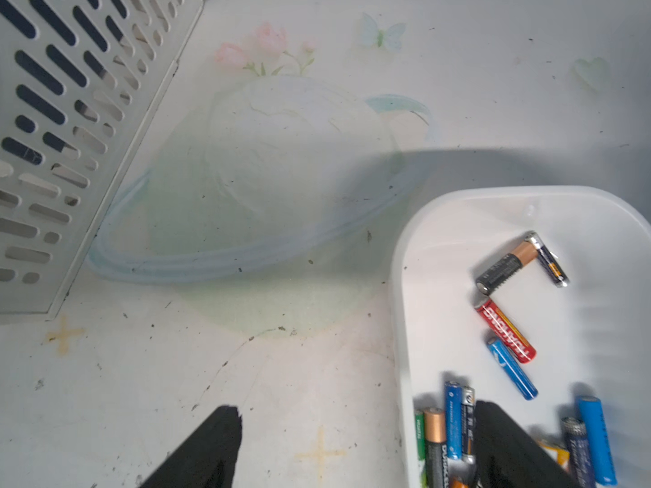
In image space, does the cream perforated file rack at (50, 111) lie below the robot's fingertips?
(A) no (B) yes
A
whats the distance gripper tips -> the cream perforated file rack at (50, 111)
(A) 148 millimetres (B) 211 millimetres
B
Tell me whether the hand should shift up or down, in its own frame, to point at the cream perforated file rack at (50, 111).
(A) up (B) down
A
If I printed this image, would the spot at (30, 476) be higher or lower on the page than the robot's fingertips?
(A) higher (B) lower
B
